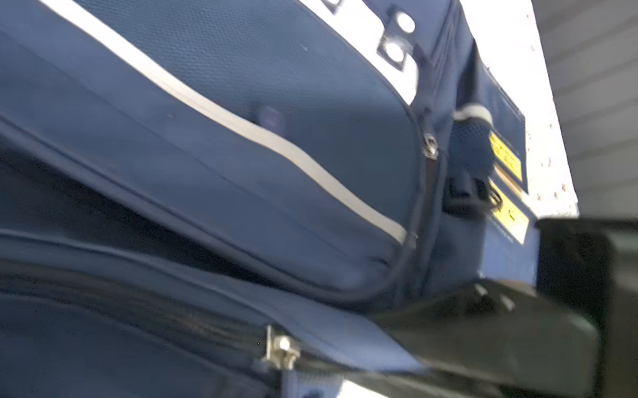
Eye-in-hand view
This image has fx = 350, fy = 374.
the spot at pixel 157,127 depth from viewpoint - 11 cm
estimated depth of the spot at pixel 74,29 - 11 cm
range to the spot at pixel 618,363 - 10 cm
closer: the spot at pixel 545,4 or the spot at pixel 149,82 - the spot at pixel 149,82
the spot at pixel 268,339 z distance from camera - 10 cm
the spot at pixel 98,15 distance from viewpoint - 11 cm
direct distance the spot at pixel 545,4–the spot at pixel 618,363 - 77 cm
